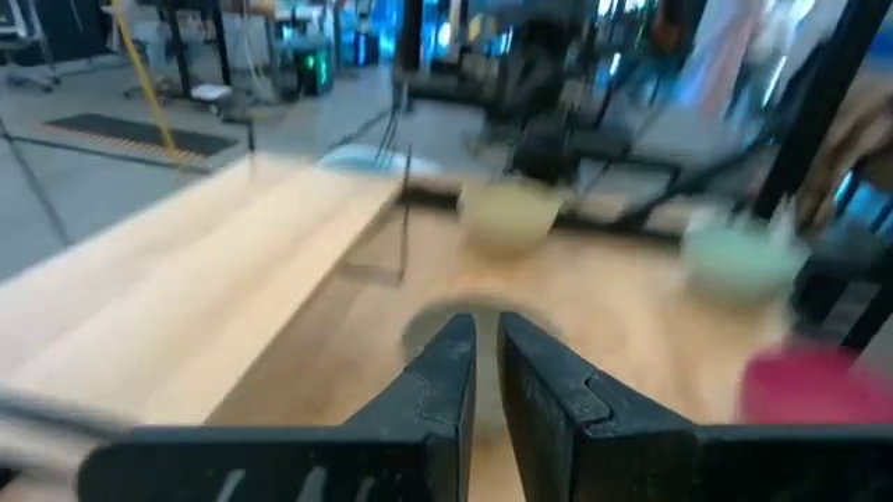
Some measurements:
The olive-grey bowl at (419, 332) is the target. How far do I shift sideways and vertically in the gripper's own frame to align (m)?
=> It's 0.041 metres left and 0.162 metres down in the gripper's frame.
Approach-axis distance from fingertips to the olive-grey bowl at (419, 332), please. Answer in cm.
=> Approx. 28.5 centimetres.
